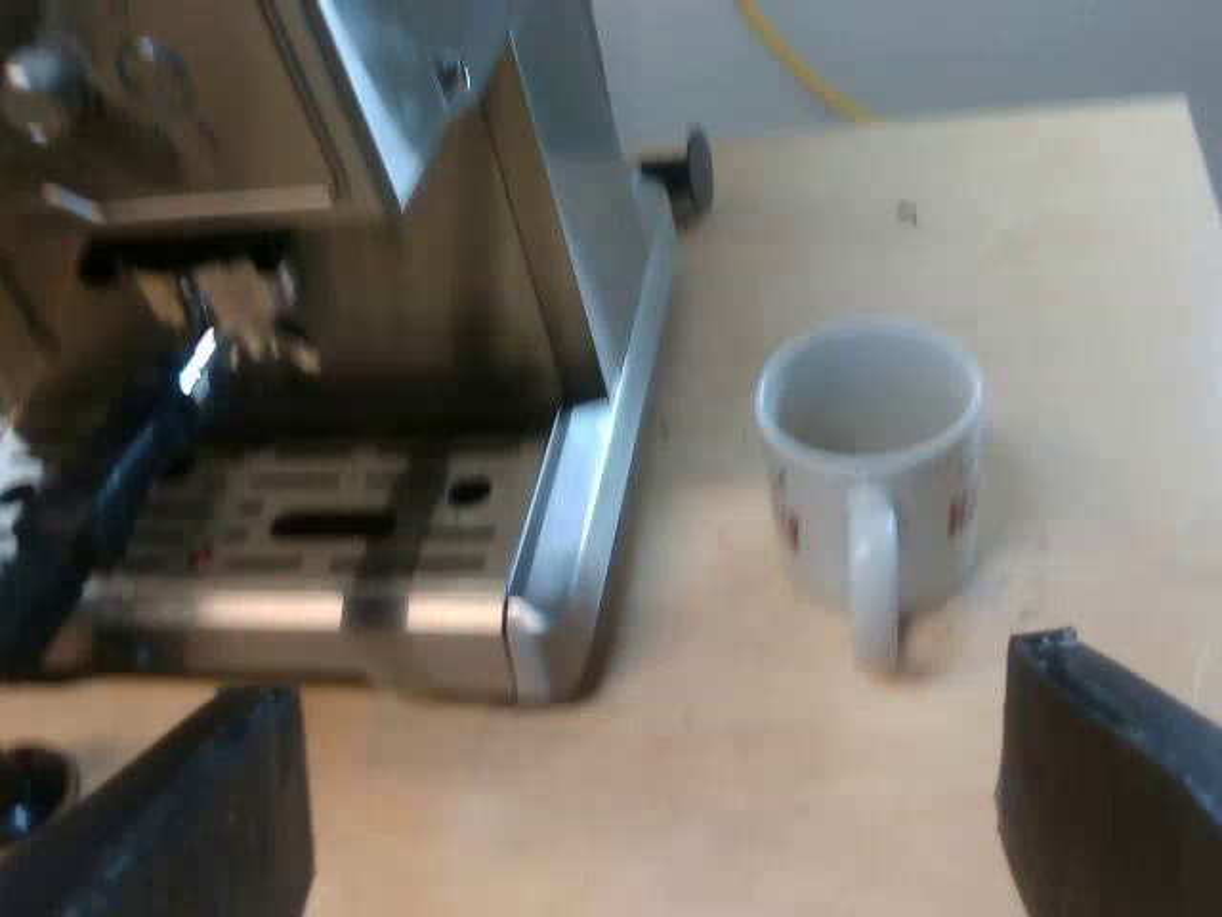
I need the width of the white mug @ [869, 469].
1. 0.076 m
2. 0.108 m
1
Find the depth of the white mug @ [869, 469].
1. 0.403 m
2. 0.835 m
1
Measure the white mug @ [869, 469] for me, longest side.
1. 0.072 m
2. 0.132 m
2
